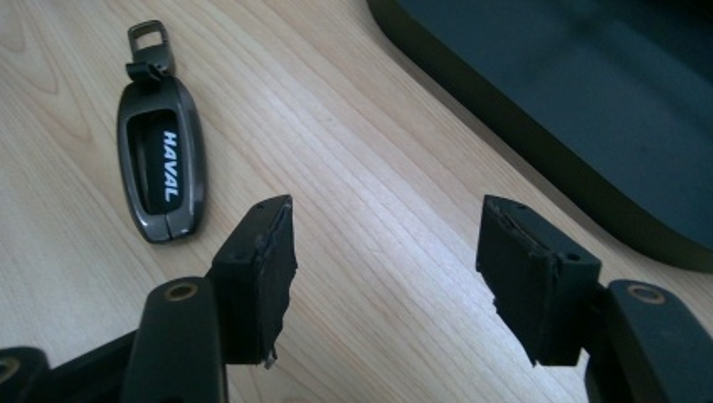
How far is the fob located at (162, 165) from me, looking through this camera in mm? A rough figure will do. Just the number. 180
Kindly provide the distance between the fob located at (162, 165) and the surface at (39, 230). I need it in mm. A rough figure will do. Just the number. 72
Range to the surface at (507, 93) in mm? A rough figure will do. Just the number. 173
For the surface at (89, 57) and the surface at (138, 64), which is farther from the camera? surface at (89, 57)
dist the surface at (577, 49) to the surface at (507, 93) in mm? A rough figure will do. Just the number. 82
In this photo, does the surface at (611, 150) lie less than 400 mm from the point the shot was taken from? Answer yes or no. yes
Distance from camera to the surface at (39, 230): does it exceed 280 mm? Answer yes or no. no
